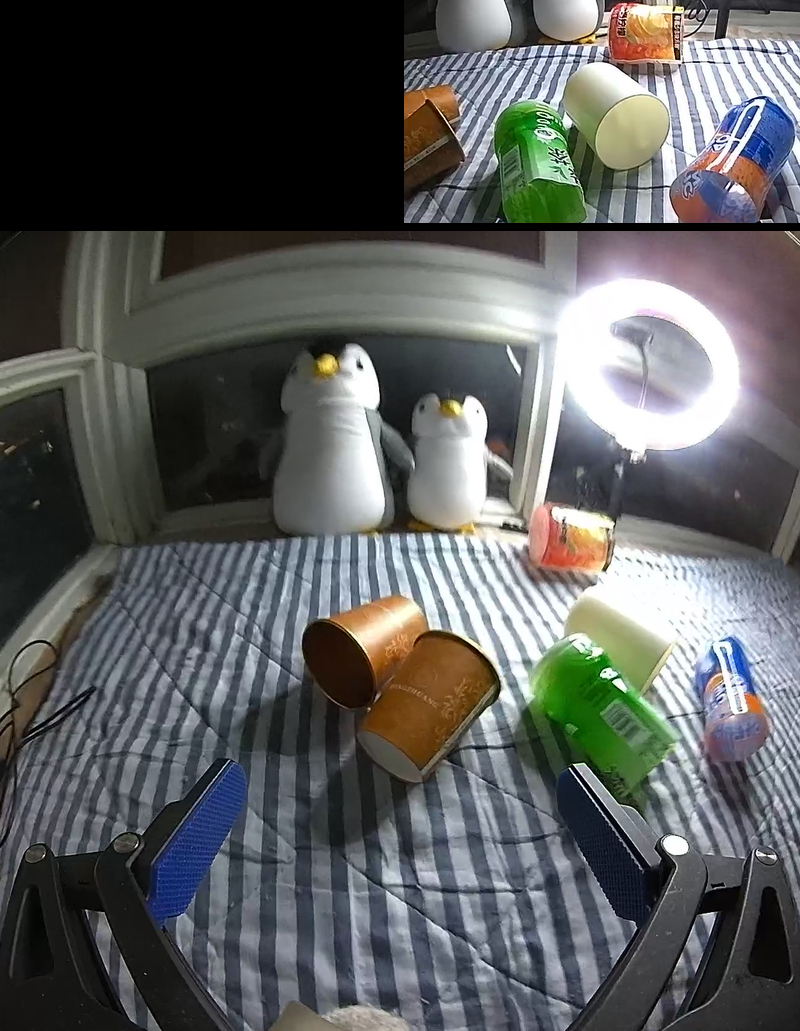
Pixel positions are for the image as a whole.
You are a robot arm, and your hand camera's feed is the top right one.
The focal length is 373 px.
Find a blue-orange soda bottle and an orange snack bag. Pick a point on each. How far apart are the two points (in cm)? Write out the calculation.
Blue-orange soda bottle: at (732, 171), depth ≈ 23.8 cm
Orange snack bag: at (647, 35), depth ≈ 48.2 cm
Gap in the image plane ≈ 15.4 cm
Depth gap = 48.2 − 23.8 = 24.4 cm
Straight-line distance = √(gap in the image plane² + depth gap²) = √(15.4² + 24.4²) = 28.9 cm
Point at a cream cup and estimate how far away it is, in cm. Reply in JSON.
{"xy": [617, 113], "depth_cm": 31.0}
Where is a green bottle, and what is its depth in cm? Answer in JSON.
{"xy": [538, 174], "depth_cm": 24.9}
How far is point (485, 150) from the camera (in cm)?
38.3
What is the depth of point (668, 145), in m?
0.369
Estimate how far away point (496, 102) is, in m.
0.465
